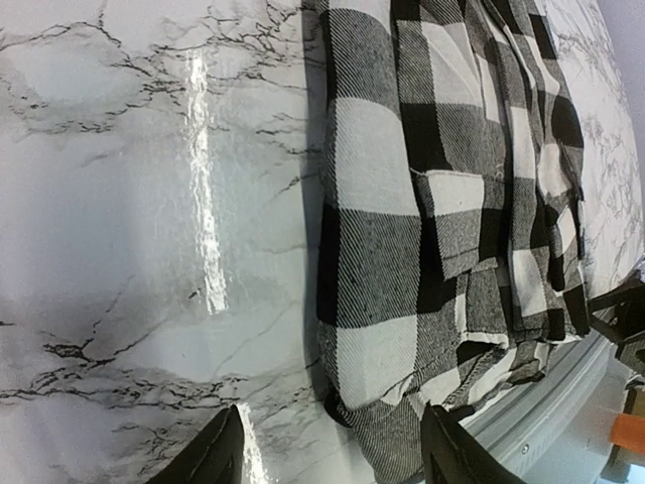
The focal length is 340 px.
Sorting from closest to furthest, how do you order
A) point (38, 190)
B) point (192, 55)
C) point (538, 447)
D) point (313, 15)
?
point (38, 190) < point (192, 55) < point (313, 15) < point (538, 447)

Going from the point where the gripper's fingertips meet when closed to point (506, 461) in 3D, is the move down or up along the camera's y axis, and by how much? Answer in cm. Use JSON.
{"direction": "down", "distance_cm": 12.1}

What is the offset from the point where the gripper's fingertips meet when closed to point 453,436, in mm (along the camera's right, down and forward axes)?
(29, -7, -22)

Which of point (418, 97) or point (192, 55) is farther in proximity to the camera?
point (418, 97)

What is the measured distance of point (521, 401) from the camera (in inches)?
8.60

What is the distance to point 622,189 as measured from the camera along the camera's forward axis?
0.371 meters

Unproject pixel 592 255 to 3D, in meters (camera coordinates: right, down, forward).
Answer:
(0.276, 0.007, 0.283)

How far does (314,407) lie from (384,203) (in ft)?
0.279

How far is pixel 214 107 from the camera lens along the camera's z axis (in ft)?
0.347

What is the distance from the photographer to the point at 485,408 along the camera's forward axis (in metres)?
0.189

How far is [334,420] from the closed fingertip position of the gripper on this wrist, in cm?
4.5

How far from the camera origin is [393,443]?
0.122 m

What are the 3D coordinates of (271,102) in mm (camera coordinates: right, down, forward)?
(-21, -54, 116)

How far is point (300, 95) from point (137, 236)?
3.09 inches

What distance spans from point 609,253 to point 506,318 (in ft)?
0.957

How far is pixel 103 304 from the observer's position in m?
0.090

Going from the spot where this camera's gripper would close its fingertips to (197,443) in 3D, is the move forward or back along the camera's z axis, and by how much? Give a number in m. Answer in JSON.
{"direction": "back", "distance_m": 0.023}

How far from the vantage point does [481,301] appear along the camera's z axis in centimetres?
16.2

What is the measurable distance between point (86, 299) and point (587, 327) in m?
0.300

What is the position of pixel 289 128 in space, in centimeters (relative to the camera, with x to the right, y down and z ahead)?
(-1.4, -4.4, 12.0)

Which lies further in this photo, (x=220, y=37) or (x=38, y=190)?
(x=220, y=37)

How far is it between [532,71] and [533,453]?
0.323m

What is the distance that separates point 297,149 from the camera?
0.399 feet

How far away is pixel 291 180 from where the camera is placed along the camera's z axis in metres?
0.121

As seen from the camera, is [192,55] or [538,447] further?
[538,447]

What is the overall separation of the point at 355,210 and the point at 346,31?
6.7 cm

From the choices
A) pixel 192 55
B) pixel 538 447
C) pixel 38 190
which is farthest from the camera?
pixel 538 447
